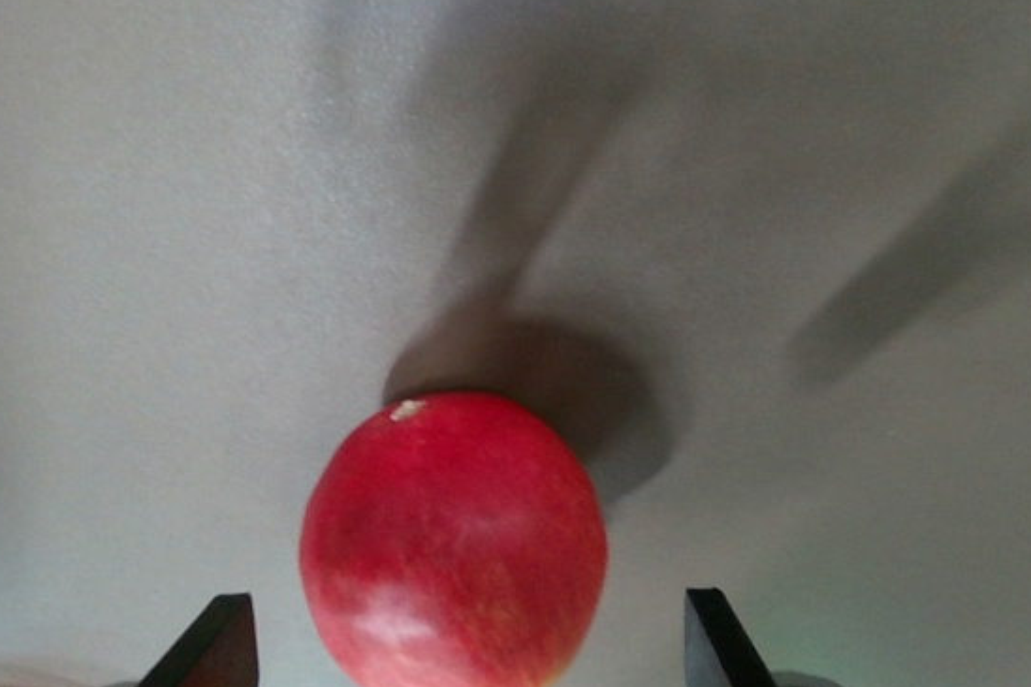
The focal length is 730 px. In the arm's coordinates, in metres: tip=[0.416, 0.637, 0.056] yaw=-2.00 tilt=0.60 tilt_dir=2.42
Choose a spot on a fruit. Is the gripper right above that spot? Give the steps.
Fruit: pixel (454, 554)
Where the gripper would land: (472, 605)
Error right in the picture ≈ -0.001 m
Error up in the picture ≈ 0.022 m
Picture right, in the arm's axes = (cos(yaw), sin(yaw)) = (cos(-2.00), sin(-2.00)) = (-0.416, -0.909)
Picture up, in the arm's axes = (-sin(yaw), cos(yaw)) = (0.909, -0.416)
Move = error right · picture right + error up · picture up = -0.001 · (-0.416, -0.909) + 0.022 · (0.909, -0.416) = (0.020, -0.008) m
New position = tip + move = (0.416, 0.637) + (0.020, -0.008) = (0.436, 0.629) m
Length of the move = √(0.020² + (-0.008)²) = 0.022 m
Lined up (within 0.02 m)? 0.022 ≥ 0.02, so no
